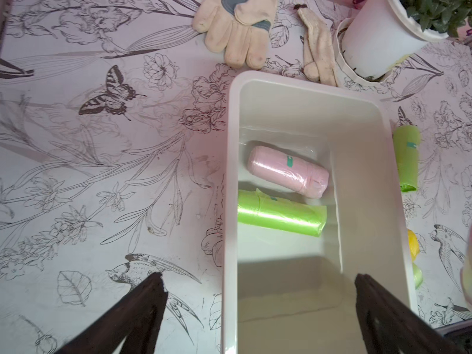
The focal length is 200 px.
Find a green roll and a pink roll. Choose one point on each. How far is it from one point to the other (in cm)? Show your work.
Green roll: pixel (278, 214), depth ≈ 29.4 cm
Pink roll: pixel (289, 172), depth ≈ 31.6 cm
Offset in the image plane ≈ 6.2 cm
Depth offset = 31.6 − 29.4 = 2.2 cm
Total distance = √(offset in the image plane² + depth offset²) = √(6.2² + 2.2²) = 6.6 cm
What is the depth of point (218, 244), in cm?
30.6
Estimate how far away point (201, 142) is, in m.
0.328
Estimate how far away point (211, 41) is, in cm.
35.3
